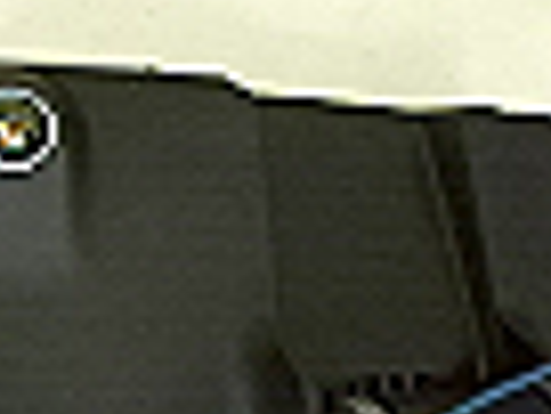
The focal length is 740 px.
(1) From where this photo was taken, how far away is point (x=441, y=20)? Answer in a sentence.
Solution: From the lens, point (x=441, y=20) is about 41 in away.
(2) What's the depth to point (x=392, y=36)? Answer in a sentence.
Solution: Looking through the camera, point (x=392, y=36) is about 39 in away.
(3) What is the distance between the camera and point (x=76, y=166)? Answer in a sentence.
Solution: Point (x=76, y=166) sits 20 in from the camera.
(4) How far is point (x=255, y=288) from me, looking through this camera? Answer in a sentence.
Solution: The distance from the camera to point (x=255, y=288) comes out to 20 in.
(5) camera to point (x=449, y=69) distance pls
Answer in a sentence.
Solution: Relative to the camera, point (x=449, y=69) sits at a depth of 40 in.
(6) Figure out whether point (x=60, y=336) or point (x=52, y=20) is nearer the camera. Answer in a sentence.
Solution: Of point (x=52, y=20) and point (x=60, y=336), the shallower in depth is point (x=60, y=336).
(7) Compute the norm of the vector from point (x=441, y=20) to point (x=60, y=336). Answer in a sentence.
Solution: The distance separating point (x=441, y=20) and point (x=60, y=336) is roughly 30 in.
